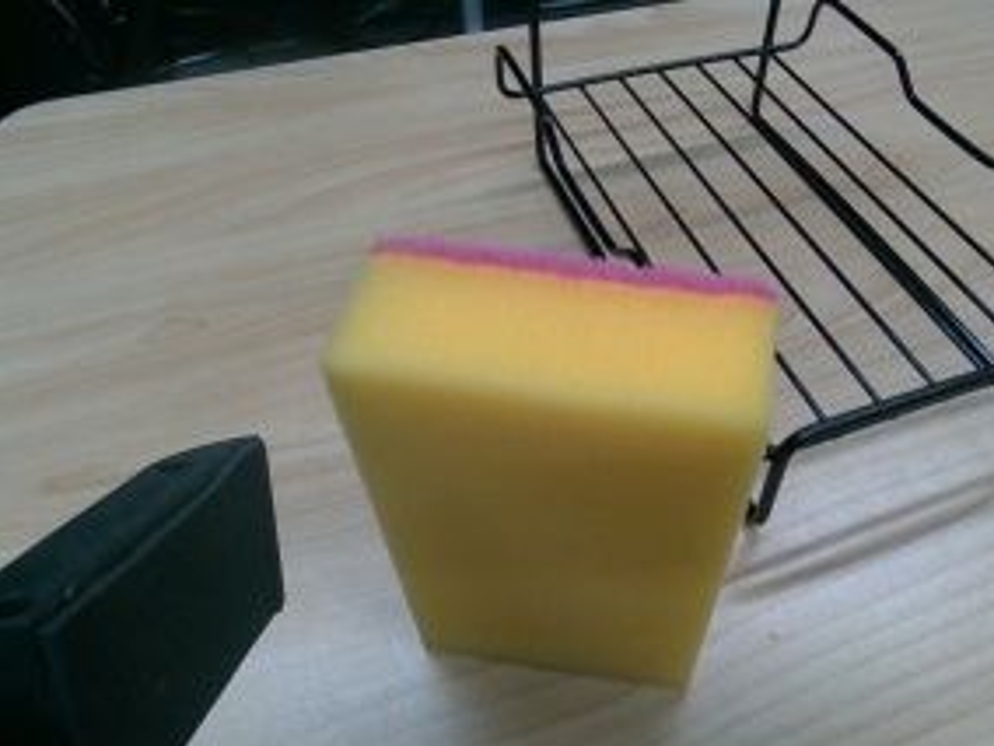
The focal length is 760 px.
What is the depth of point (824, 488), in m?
0.23
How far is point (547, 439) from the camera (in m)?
0.12
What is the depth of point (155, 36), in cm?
160.4
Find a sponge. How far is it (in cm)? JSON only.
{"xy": [551, 380], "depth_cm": 11.3}
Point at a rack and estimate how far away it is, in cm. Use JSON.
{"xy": [715, 166], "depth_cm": 33.3}
